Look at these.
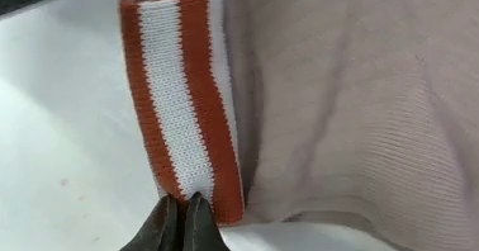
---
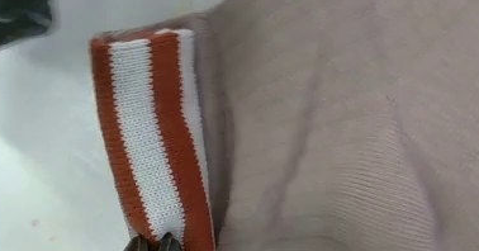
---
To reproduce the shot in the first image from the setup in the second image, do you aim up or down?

down

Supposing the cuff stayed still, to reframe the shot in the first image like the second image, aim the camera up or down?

up

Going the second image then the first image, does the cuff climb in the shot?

yes

